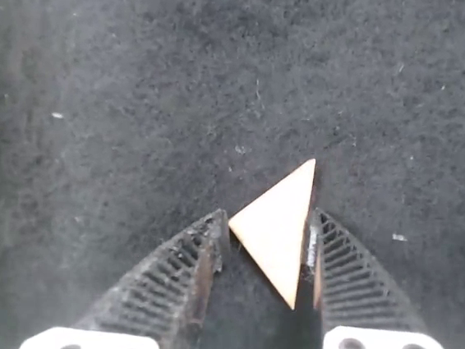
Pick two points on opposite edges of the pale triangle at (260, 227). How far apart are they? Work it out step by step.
True size ≈ 2.5 cm
Opposite edges: (228, 223), (304, 234)
Apparent size = √((304 - 228)² + (234 - 223)²) = 77 px
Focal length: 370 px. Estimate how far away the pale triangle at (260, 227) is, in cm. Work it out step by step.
Distance from the camera = focal length · true size / apparent size = 370 · 2.5 / 77 = 12.0 cm
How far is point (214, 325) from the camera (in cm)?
12.6
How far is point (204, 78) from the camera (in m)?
0.122
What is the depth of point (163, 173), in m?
0.123
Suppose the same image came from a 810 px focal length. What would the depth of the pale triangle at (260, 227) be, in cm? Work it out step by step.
Distance from the camera = focal length · true size / apparent size = 810 · 2.5 / 77 = 26.3 cm
